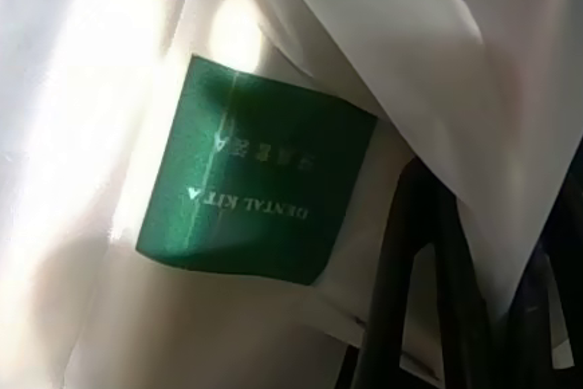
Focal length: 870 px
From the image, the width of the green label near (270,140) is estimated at 2.7 centimetres.
